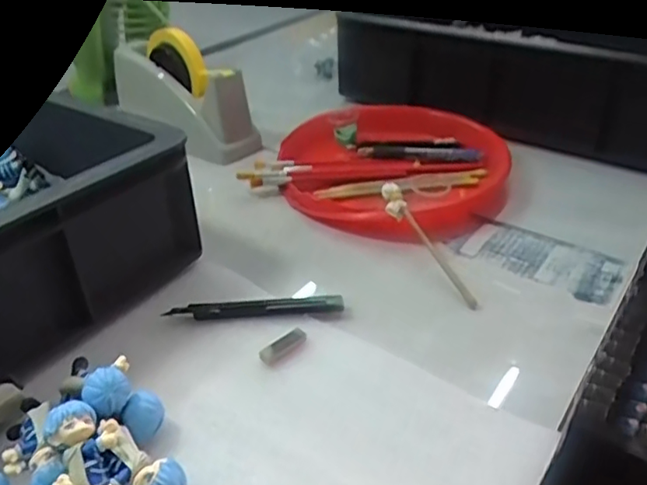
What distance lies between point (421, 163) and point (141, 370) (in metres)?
0.404

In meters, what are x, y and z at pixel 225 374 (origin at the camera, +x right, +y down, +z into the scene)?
(-0.069, 0.093, 0.415)

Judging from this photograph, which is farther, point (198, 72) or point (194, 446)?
point (198, 72)

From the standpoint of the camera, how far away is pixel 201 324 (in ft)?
1.493

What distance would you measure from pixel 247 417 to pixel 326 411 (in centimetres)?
5.1

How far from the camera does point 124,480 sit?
12.72 inches

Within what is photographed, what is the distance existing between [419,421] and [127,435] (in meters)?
0.180

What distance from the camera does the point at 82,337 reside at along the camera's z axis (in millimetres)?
450

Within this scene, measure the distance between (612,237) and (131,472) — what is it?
0.556 metres

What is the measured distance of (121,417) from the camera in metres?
0.359

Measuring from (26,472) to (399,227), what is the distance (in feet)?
1.137

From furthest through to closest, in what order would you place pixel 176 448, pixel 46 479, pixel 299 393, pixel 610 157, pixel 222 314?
pixel 610 157 → pixel 222 314 → pixel 299 393 → pixel 176 448 → pixel 46 479

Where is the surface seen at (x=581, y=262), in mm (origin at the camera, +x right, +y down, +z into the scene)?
(230, 18, 526)

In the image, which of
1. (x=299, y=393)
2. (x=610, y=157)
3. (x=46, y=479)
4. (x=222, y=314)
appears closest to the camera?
(x=46, y=479)

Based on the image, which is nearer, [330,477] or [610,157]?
[330,477]

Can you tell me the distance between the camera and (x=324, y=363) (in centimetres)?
42.0

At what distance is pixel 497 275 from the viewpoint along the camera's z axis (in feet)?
1.679

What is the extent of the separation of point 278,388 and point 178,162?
200mm

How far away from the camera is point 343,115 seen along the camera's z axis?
28.38 inches

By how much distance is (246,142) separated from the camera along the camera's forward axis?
2.336ft

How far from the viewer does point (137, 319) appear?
45.8 centimetres

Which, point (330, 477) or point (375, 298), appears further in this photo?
point (375, 298)

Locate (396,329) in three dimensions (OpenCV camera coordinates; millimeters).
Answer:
(59, 70, 470)
